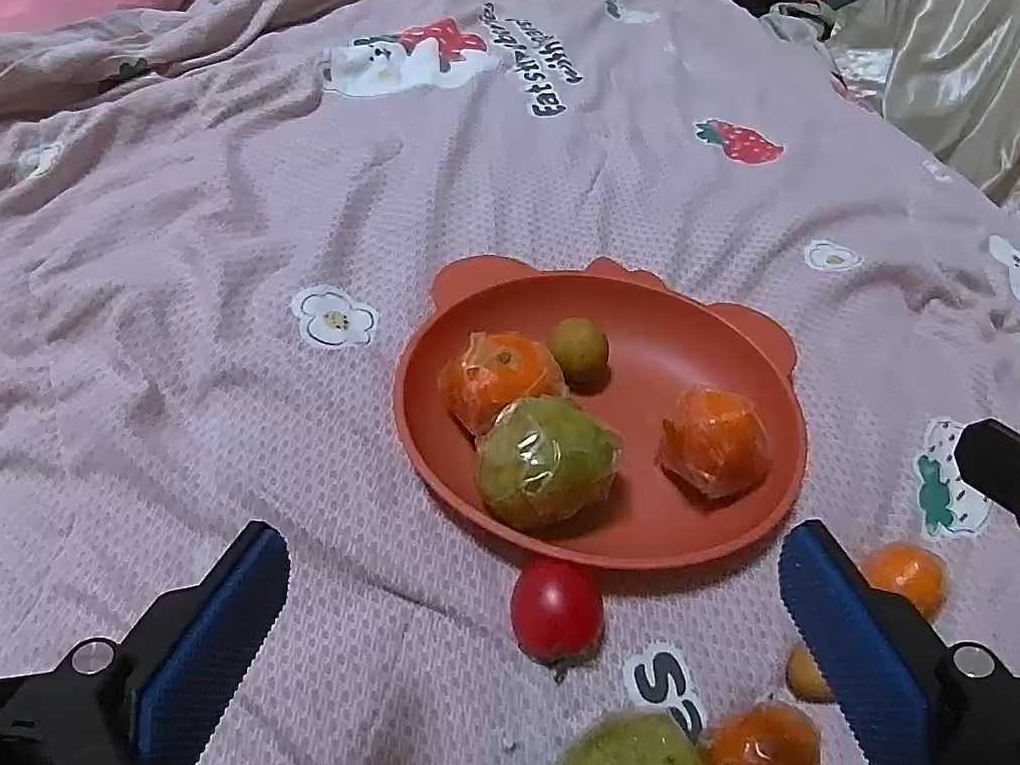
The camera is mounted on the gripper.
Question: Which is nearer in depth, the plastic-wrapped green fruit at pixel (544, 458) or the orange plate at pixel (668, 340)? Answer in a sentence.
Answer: From the camera's viewpoint, the closer of the plastic-wrapped green fruit at pixel (544, 458) and the orange plate at pixel (668, 340) is the plastic-wrapped green fruit.

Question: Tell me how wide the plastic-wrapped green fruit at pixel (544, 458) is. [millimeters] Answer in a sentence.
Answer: Side to side, the width of the plastic-wrapped green fruit at pixel (544, 458) is about 42 millimeters.

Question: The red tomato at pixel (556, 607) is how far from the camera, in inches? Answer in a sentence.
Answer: The estimated depth of the red tomato at pixel (556, 607) from the camera is 6.9 inches.

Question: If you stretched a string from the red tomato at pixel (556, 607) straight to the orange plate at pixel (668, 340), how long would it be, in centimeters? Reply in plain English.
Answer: Straight-line distance, the red tomato at pixel (556, 607) to the orange plate at pixel (668, 340): 13.5 centimeters.

